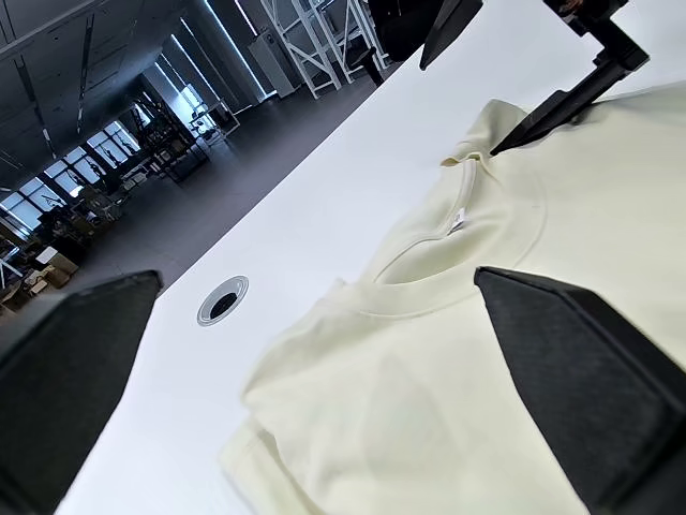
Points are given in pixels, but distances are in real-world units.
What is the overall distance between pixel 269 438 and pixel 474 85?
1.376 feet

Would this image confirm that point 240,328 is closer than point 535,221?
No

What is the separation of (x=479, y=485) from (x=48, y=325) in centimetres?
14.1

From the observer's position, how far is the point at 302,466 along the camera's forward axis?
16.4 cm

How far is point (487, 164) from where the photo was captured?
0.253 m

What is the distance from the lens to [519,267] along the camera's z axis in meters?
0.178

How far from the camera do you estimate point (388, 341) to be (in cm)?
18.8

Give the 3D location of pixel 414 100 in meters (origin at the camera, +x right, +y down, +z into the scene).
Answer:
(0.102, -0.235, 0.450)

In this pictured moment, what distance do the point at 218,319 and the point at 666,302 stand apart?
0.308 m

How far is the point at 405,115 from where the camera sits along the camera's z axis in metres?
0.432

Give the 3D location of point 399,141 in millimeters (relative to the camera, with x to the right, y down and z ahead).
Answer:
(70, -154, 385)

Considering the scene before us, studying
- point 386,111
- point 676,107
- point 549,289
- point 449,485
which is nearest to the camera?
point 549,289

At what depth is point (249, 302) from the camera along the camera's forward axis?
0.997 ft

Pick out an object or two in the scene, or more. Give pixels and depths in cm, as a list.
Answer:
- collar [461, 230]: 21.6 cm

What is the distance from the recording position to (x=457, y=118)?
0.346 metres

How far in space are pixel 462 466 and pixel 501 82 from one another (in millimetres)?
380

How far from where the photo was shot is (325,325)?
0.735 ft
